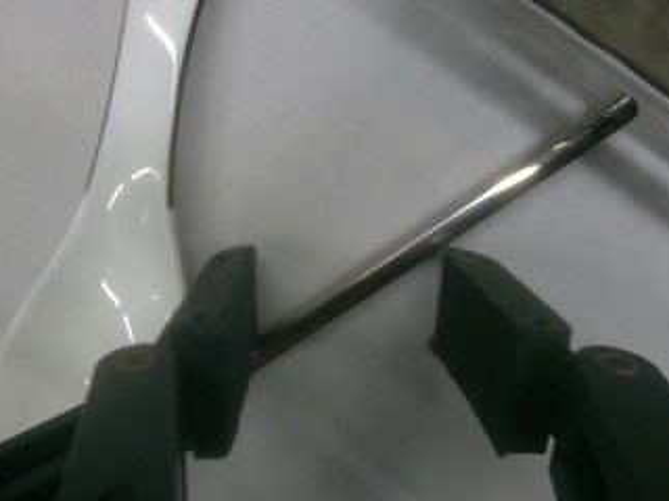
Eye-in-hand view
What's the length of the vector from the white spoon @ (109,259) to the spot at (331,61) in inches? -> 2.8
Quick one: depth of the thin metal chopstick @ (450,222) in inches? -> 4.3
Find the depth of the spot at (435,276). In inches, please. -> 4.4
